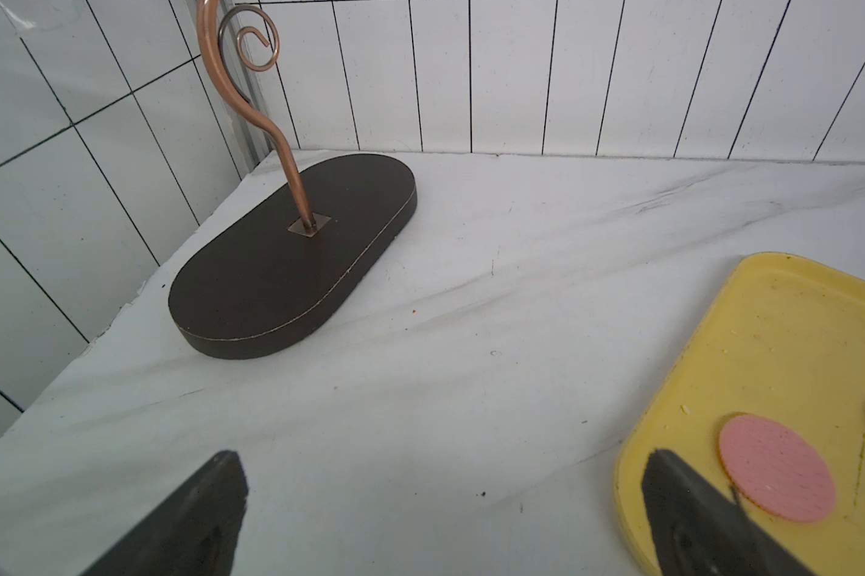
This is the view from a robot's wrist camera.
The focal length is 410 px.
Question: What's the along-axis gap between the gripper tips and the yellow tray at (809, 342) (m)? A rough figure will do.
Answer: The yellow tray: 0.11m.

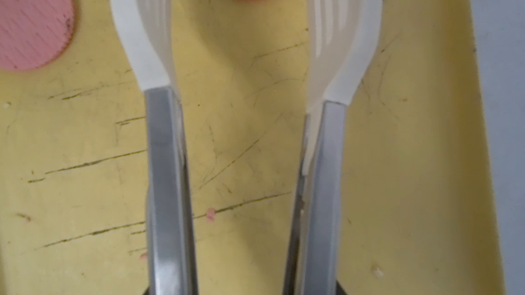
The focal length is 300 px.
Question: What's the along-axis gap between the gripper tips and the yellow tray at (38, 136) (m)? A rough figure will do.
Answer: The yellow tray: 0.04m.

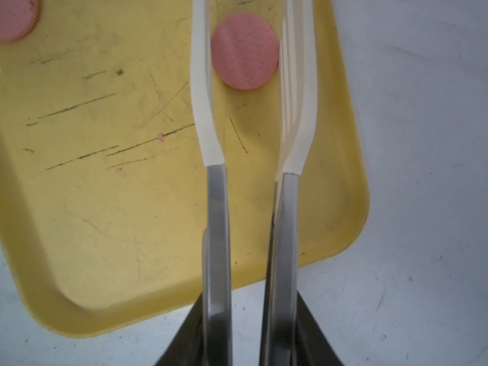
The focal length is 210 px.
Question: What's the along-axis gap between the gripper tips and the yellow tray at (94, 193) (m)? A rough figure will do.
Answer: The yellow tray: 0.05m.

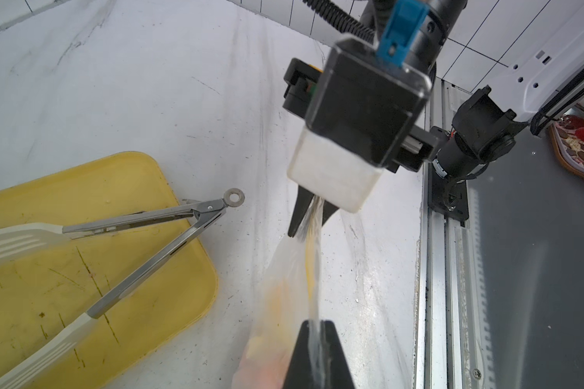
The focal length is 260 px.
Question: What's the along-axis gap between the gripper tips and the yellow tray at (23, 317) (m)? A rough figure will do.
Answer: The yellow tray: 0.09m.

